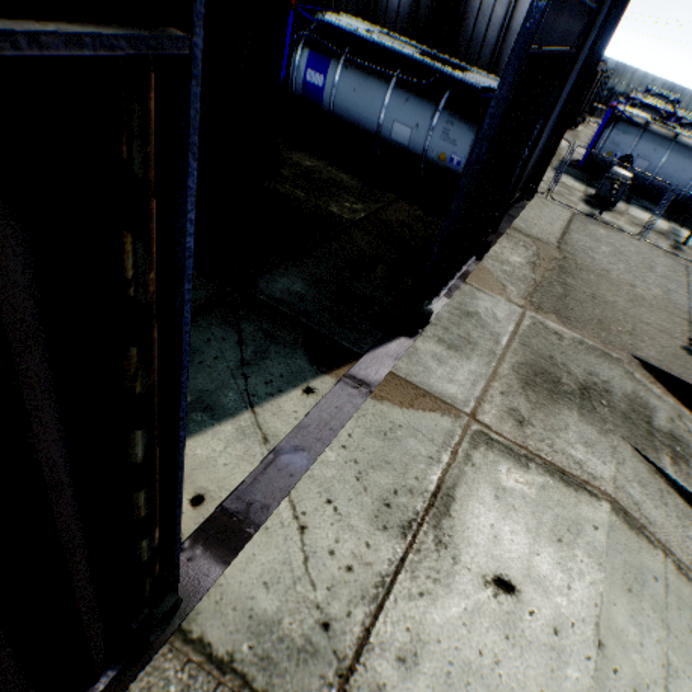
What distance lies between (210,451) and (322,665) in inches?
102

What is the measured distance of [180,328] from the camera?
234cm

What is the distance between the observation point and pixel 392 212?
41.0 ft

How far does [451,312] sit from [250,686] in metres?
7.13

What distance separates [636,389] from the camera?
9.13 metres

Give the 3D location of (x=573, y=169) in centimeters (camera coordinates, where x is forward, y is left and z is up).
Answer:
(2384, -1135, 867)

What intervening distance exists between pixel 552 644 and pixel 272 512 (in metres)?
3.27

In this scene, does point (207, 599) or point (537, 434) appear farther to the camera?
point (537, 434)

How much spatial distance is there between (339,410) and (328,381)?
610 millimetres

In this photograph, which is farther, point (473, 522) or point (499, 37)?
point (499, 37)

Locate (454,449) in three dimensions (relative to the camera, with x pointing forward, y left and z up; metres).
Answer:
(6.62, -1.53, -1.47)

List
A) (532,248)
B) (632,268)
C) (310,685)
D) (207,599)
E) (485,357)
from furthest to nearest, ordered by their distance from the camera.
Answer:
(632,268)
(532,248)
(485,357)
(207,599)
(310,685)

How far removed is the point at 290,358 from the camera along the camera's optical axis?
7262mm

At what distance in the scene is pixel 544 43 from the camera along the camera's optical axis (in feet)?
22.0

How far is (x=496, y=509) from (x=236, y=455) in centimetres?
332

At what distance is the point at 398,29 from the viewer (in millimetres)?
15981

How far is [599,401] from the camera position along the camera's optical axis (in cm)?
837

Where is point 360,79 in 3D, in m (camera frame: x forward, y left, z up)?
(13.81, -0.45, 7.32)

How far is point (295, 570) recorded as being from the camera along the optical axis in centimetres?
481

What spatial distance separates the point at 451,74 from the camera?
41.3 feet

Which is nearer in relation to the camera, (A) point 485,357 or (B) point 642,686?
(B) point 642,686

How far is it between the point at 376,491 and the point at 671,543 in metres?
4.66

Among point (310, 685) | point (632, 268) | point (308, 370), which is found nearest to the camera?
point (310, 685)
